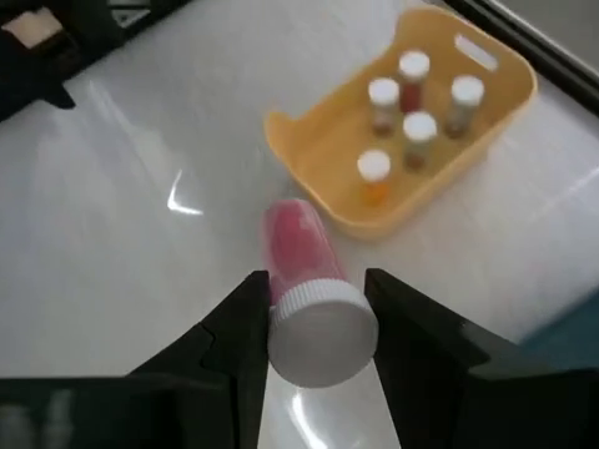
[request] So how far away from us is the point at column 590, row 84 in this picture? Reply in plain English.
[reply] The depth of the point at column 590, row 84 is 38.2cm.
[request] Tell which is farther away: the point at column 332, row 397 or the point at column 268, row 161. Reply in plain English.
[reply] Of the pair the point at column 332, row 397 and the point at column 268, row 161, the one farther out is the point at column 268, row 161.
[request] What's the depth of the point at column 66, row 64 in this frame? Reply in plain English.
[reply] The camera sees the point at column 66, row 64 at a depth of 52.0cm.
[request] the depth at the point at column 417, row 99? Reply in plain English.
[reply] The range from the camera to the point at column 417, row 99 is 39.5cm.
